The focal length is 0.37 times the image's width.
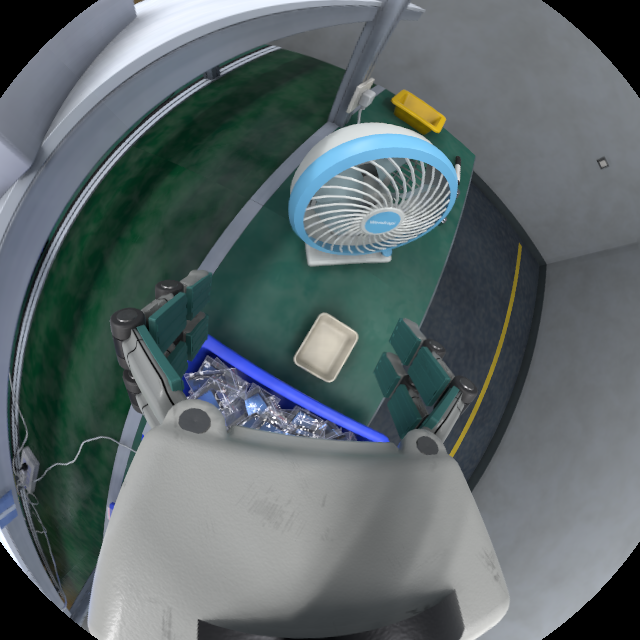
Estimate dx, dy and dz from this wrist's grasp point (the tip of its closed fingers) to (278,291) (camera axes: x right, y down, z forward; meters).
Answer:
(-0.061, -0.055, 0.260)

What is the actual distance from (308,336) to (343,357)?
7.3 centimetres

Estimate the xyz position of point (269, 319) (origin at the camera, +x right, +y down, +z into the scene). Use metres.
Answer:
(-0.088, -0.001, 0.403)

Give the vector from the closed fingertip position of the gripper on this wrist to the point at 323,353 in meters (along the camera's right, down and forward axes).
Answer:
(0.018, 0.055, 0.268)

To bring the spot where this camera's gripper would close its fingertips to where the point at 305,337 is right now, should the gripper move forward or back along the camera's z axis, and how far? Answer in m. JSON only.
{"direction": "forward", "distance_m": 0.266}

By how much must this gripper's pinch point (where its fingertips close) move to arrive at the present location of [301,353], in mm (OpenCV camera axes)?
(-20, 54, 259)

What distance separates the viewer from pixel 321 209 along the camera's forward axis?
0.344 metres

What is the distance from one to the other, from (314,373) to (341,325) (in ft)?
0.308

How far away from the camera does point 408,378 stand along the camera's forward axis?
0.136 metres

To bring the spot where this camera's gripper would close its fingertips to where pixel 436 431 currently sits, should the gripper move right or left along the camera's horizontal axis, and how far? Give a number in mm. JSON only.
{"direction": "right", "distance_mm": 53}

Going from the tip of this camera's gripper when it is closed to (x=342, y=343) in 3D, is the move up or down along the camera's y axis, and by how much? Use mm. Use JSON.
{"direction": "down", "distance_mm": 38}

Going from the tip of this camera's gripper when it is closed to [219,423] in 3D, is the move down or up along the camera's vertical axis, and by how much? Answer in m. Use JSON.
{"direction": "down", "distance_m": 0.019}

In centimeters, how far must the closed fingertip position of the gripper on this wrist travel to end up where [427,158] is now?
22.8

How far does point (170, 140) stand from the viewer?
0.370m

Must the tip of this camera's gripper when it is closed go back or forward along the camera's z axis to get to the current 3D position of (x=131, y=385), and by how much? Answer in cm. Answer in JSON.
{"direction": "back", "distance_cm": 7.6}

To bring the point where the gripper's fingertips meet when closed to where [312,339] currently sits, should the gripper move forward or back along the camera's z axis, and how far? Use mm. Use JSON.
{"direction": "forward", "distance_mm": 265}

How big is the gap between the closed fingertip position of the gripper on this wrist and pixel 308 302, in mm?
273

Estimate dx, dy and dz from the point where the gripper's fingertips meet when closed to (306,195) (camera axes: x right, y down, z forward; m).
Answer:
(-0.004, -0.148, 0.095)

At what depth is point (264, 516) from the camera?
30 millimetres

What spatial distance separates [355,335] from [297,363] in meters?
0.111
